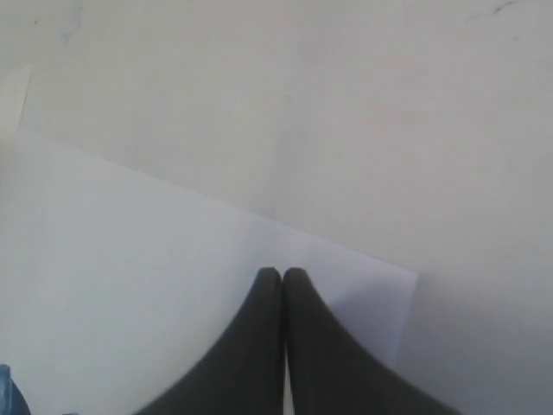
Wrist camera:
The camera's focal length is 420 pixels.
- If I'm looking through this camera, how far away is the point at (275, 319)? Answer in a sentence.
- The camera is separated from the point at (275, 319) by 88 mm.
- Can you tell me whether the point at (333, 292) or the point at (217, 228) is closer to the camera? Answer in a sentence.
- Of the point at (333, 292) and the point at (217, 228), the one in front from the camera's view is the point at (333, 292).
- I want the one farther from the camera, the point at (372, 215) or the point at (515, 392). Answer in a sentence.
- Of the point at (372, 215) and the point at (515, 392), the one farther from the camera is the point at (372, 215).
- What's the camera depth reading for the point at (200, 118)? Answer in a sentence.
- Judging by eye, the point at (200, 118) is 163 mm from the camera.
- Depth to the point at (538, 208), please. Answer in a sentence.
- Measured from the camera, the point at (538, 208) is 108 mm away.
- What's the length of the vector from the point at (333, 292) to the point at (200, 118)? Answer in a sentence.
- The point at (200, 118) lies at a distance from the point at (333, 292) of about 83 mm.
